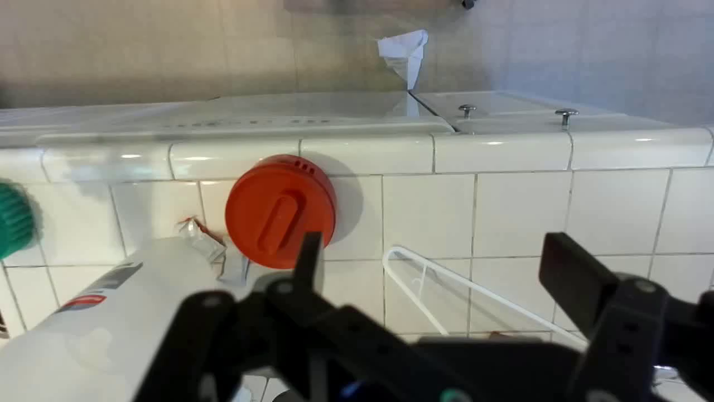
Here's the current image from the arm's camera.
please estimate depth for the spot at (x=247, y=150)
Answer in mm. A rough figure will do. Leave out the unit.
506
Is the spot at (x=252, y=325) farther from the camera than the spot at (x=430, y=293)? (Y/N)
N
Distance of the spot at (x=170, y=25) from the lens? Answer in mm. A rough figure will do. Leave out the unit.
1086
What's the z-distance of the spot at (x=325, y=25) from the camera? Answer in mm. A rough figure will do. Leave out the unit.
1073
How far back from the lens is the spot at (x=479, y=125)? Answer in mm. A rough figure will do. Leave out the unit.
552
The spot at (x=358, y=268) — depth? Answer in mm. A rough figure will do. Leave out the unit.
545
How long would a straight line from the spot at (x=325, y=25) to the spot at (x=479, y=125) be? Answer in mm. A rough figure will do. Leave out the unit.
681
